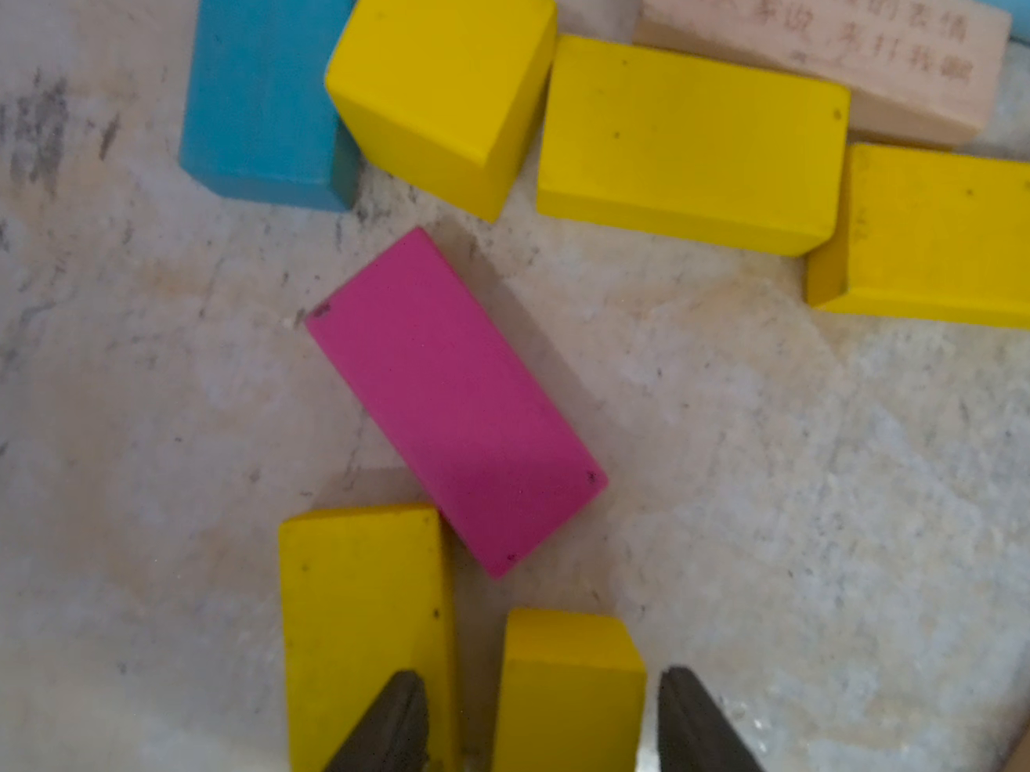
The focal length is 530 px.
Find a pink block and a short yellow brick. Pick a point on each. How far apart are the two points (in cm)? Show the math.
Pink block: pixel (455, 399), depth ≈ 9.9 cm
Short yellow brick: pixel (565, 747), depth ≈ 8.9 cm
Difference in the image plane ≈ 5.8 cm
Depth difference = 9.9 - 8.9 = 1.0 cm
Distance = √(difference in the image plane² + depth difference²) = √(5.8² + 1.0²) = 5.9 cm
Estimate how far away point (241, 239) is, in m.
0.114
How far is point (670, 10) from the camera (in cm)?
10.5
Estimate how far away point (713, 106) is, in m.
0.104
